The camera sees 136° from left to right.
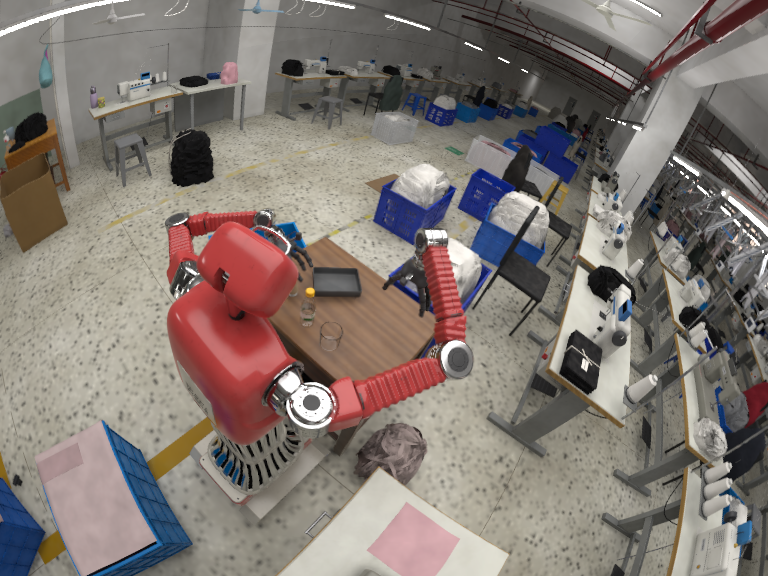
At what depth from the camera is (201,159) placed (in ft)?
9.014

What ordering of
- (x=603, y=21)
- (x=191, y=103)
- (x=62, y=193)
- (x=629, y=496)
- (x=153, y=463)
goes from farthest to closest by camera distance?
(x=603, y=21) > (x=191, y=103) > (x=62, y=193) > (x=629, y=496) > (x=153, y=463)

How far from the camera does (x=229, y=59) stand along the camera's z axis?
3.619 m

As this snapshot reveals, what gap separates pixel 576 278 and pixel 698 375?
4.432 ft

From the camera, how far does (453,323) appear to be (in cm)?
78.3

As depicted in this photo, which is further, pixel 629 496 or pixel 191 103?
pixel 191 103

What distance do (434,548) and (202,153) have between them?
352.7 cm

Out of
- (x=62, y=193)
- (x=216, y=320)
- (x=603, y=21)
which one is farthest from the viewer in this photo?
(x=603, y=21)

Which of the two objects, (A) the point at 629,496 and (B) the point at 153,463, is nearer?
(B) the point at 153,463

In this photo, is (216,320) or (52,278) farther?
(52,278)

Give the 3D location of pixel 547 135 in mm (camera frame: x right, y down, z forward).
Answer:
(3579, -3338, 5924)

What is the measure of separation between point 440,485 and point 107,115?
4.557 m

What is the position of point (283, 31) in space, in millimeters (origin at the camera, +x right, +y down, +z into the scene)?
(-1981, -5056, 4763)

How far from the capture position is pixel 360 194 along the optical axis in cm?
341.8

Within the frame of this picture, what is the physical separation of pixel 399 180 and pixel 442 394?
1867 millimetres

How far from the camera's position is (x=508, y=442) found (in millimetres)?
1833

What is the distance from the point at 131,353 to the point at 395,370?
6.052ft

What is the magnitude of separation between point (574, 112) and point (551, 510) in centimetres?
3112.2

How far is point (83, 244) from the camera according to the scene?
1966 millimetres

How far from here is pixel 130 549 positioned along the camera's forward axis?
629 mm

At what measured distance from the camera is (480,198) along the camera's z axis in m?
3.889

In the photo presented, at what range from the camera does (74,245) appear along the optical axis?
75.78 inches

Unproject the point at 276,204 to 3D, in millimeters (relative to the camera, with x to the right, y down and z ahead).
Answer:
(-1038, -806, 2939)
